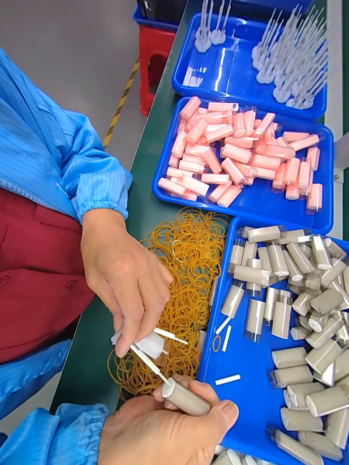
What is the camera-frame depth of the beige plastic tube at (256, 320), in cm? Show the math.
Edge pixels: (258, 300), (252, 340)
Actual span across the line of sight: about 6.6 cm
Apparent span = sqrt((258 - 252)^2 + (340 - 300)^2) = 40 px
Focal length: about 170 px
Distance from the camera = focal length * actual span / apparent span = 170 * 6.6 / 40 = 28.1 cm
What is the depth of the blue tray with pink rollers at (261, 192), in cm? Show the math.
Edge pixels: (161, 151), (334, 187)
Actual span across the line of sight: about 34.6 cm
Apparent span = sqrt((334 - 161)^2 + (187 - 151)^2) = 177 px
Distance from the camera = focal length * actual span / apparent span = 170 * 34.6 / 177 = 33.2 cm
